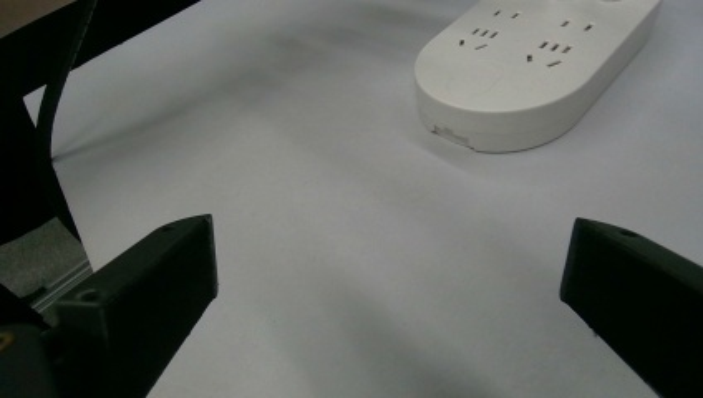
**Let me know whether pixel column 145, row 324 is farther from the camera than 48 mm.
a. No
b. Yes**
b

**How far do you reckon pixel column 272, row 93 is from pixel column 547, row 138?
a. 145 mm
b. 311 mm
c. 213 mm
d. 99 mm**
c

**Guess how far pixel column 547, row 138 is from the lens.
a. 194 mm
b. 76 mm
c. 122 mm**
a

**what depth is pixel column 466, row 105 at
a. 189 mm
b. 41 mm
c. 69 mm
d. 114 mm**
a

